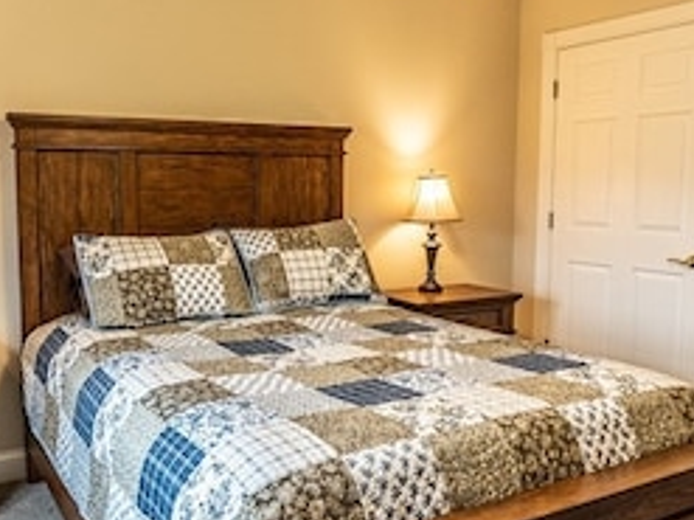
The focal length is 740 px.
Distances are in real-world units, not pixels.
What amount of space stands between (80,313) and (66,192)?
0.53m

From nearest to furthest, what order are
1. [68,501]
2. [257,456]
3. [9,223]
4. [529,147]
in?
[257,456] → [68,501] → [9,223] → [529,147]

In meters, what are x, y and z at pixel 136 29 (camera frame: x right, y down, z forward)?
(-0.98, -1.05, 3.30)

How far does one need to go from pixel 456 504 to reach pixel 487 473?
11 cm

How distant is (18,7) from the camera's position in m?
3.01

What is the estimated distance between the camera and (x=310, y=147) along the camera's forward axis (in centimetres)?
375

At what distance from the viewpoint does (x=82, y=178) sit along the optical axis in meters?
3.14

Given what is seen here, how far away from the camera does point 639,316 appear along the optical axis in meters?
4.05

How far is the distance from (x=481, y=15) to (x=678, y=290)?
1.89 metres

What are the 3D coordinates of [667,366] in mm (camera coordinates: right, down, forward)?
(1591, 539, 3945)

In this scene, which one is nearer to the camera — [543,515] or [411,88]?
[543,515]

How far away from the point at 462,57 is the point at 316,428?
3.21 metres

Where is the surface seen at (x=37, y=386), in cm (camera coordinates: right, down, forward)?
(-120, 48, 274)

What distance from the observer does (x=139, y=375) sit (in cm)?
210

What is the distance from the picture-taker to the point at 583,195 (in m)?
4.30

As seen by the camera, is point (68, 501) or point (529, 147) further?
point (529, 147)

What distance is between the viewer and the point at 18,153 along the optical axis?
2.99m

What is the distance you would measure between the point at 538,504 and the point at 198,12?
2.72 meters

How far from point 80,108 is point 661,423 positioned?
101 inches

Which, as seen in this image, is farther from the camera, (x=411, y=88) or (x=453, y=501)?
(x=411, y=88)

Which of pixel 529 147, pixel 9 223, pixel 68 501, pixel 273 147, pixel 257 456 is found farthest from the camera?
pixel 529 147

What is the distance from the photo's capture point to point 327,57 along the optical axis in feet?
12.8

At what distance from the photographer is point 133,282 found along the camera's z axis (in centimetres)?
282
